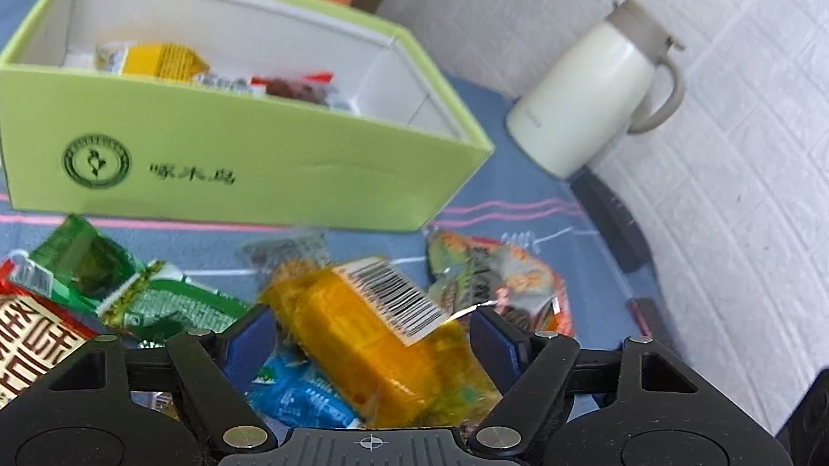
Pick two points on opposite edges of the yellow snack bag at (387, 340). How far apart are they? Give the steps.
True size ≈ 5.6 cm
Endpoints: (334, 385), (433, 303)
Apparent size = √((433 − 334)² + (385 − 303)²) = 129 px
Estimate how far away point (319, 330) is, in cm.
17.4
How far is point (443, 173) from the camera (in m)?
0.276
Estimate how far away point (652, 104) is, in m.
0.525
